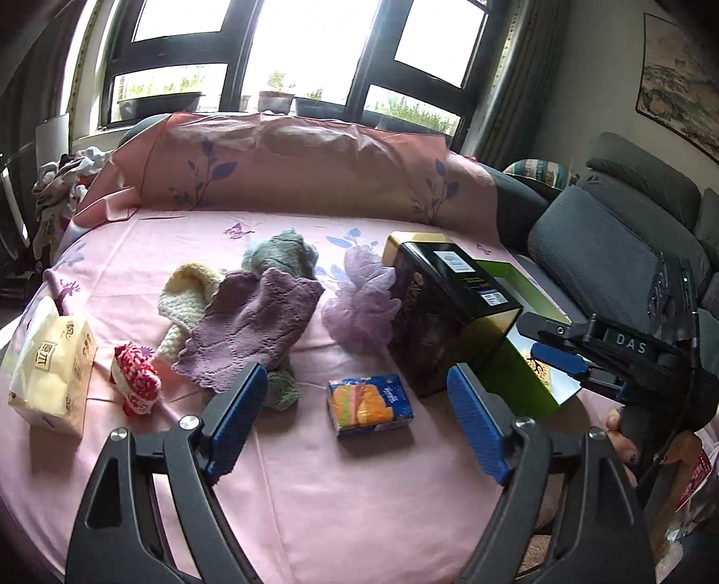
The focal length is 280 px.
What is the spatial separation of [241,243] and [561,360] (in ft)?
1.56

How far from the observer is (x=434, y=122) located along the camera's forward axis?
131.5 cm

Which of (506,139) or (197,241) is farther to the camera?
(506,139)

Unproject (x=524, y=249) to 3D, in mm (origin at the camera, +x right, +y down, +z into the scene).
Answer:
(599, -164, 871)

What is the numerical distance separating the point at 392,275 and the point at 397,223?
0.40m

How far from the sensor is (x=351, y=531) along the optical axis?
156 millimetres

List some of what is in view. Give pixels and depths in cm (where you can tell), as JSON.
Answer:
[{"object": "lilac mesh pouf", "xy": [360, 306]}, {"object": "small blue-orange tissue pack", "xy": [369, 405], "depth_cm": 23.3}, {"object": "purple cloth", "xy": [256, 324], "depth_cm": 24.3}, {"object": "large tissue pack", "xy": [52, 364]}, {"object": "green box", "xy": [517, 369], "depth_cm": 26.1}, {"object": "grey-green cloth", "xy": [281, 256], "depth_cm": 27.7}]

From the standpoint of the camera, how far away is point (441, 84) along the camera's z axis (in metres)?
1.09

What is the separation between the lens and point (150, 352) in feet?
0.77

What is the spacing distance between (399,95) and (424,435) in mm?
1460

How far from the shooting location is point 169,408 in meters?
0.19

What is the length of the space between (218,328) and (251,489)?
0.16 meters

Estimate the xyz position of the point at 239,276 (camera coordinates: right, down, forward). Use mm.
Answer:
(-128, -19, 271)

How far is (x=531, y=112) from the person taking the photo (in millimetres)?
1026

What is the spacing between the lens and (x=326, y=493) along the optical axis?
0.18m

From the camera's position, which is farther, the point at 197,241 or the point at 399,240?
the point at 197,241

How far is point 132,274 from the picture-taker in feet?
0.99
